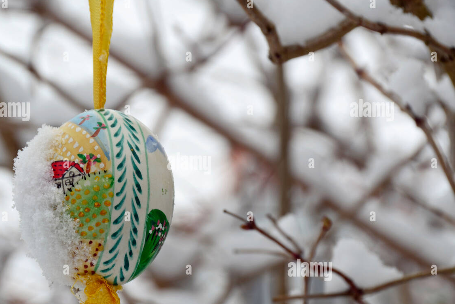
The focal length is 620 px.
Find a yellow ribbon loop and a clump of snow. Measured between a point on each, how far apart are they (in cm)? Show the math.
Yellow ribbon loop: at (99, 301), depth ≈ 21.4 cm
Clump of snow: at (43, 208), depth ≈ 20.5 cm
Difference across the image ≈ 3.7 cm
Depth difference = 21.4 − 20.5 = 0.9 cm
Straight-line distance = √(difference across the image² + depth difference²) = √(3.7² + 0.9²) = 3.8 cm
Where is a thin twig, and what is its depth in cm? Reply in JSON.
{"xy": [307, 279], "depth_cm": 25.8}
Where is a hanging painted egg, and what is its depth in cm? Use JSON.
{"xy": [94, 205], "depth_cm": 20.6}
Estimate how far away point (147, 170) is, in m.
0.216
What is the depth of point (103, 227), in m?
0.209
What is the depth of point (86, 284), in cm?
21.6
